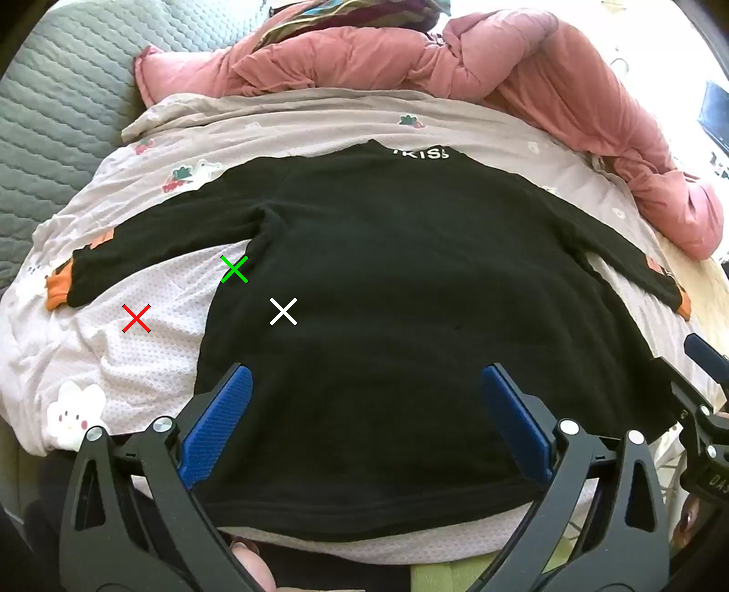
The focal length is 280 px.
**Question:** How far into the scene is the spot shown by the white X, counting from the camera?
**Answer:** 191mm

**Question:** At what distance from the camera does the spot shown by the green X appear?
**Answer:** 207mm

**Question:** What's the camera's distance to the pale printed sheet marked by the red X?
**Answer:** 173mm

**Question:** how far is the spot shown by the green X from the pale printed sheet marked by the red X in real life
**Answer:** 98mm

